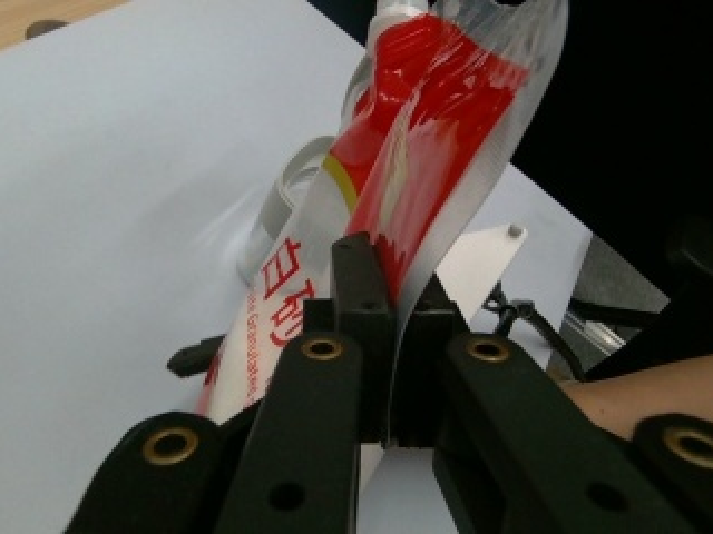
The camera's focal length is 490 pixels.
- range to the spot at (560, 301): 48.1cm
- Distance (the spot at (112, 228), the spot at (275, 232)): 12.6cm
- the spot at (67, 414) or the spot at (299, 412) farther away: the spot at (67, 414)
